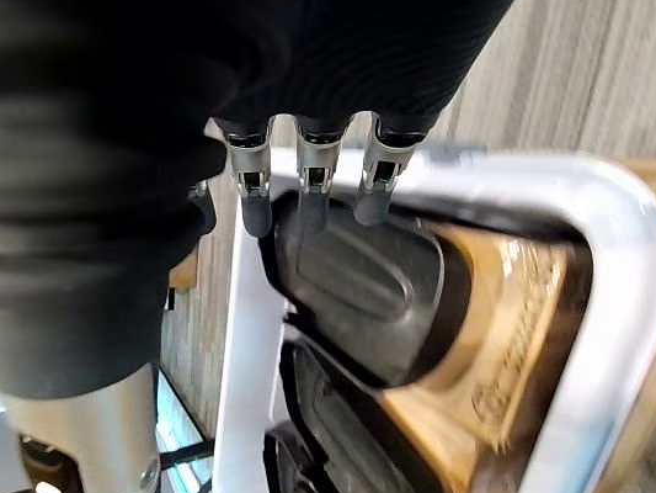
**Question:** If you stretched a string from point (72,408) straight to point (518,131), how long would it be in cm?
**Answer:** Estimated: 67 centimetres.

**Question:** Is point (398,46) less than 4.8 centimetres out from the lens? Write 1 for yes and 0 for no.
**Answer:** 0

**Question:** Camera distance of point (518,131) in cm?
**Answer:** That's 62 centimetres.

